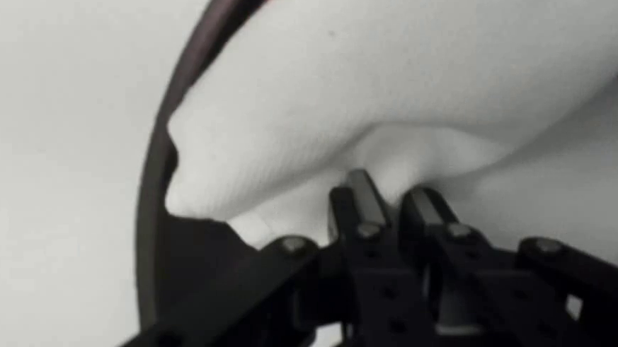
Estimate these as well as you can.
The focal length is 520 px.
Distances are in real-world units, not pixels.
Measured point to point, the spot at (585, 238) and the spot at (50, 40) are 232 mm apart.
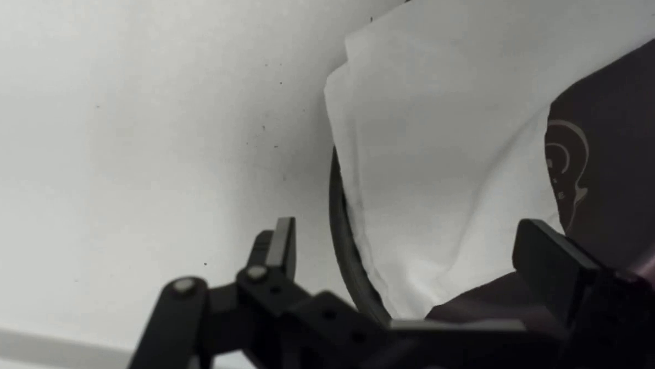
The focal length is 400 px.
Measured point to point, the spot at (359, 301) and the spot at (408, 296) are 37 mm apart.
